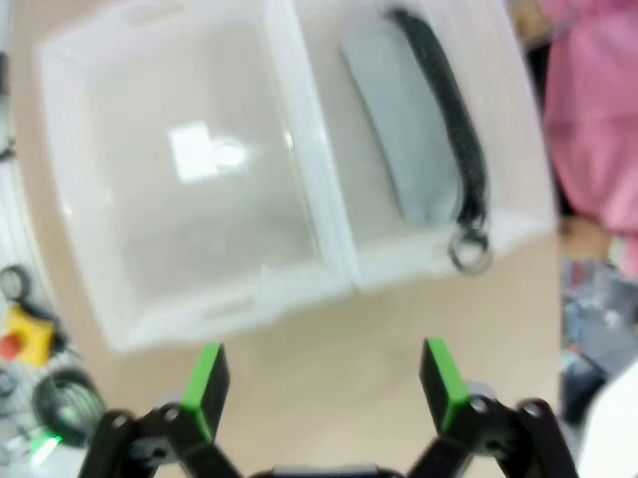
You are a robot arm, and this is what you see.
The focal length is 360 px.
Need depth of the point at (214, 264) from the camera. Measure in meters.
Roughly 0.339 meters
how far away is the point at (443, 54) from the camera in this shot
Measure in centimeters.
Roughly 24.2 centimeters
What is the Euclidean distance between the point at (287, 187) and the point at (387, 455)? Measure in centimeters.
Roughly 35.8 centimeters
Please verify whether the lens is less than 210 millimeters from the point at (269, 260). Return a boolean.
False
